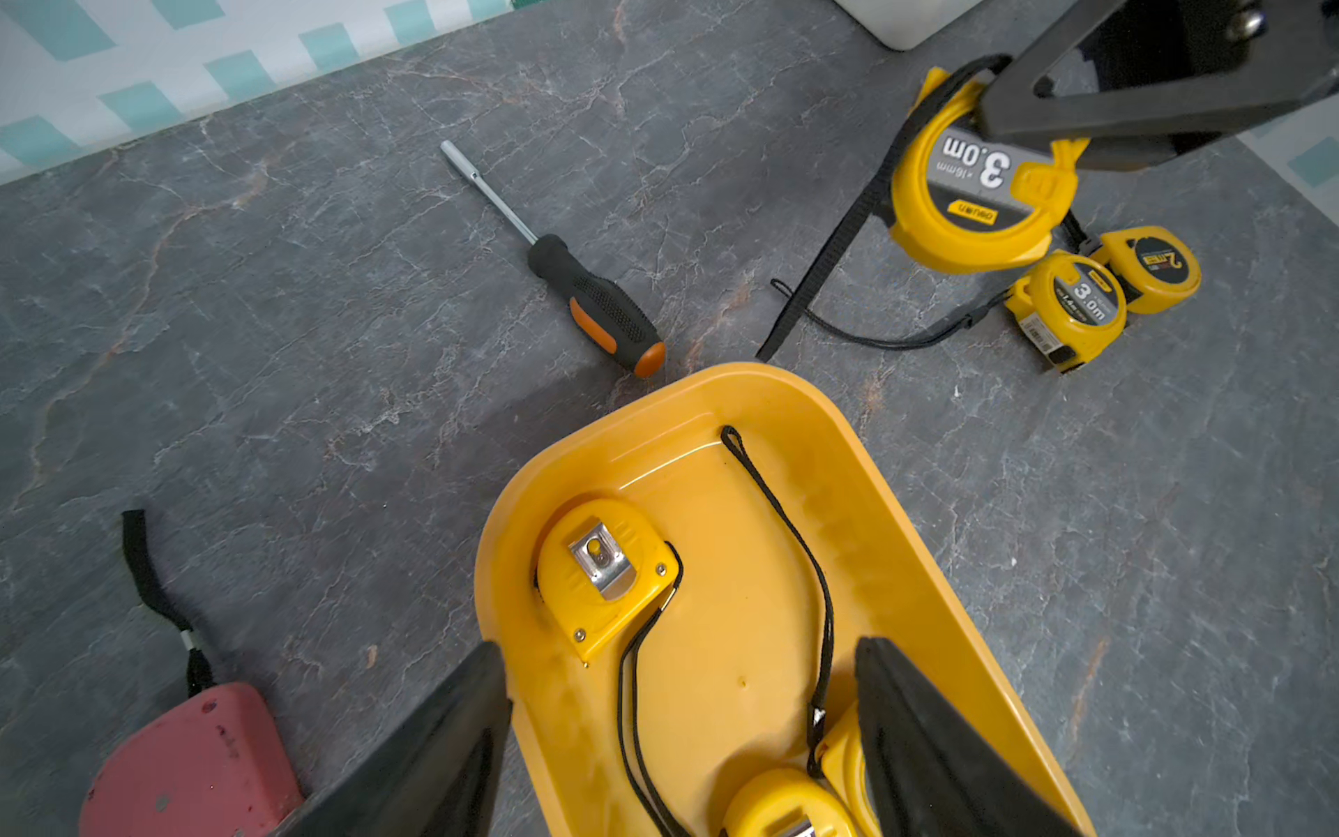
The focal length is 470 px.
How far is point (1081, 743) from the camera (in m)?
0.232
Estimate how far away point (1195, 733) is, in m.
0.239
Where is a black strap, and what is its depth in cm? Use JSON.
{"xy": [199, 674], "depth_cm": 19.7}
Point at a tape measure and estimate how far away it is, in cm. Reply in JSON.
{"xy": [600, 572], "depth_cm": 20.8}
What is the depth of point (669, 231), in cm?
30.4
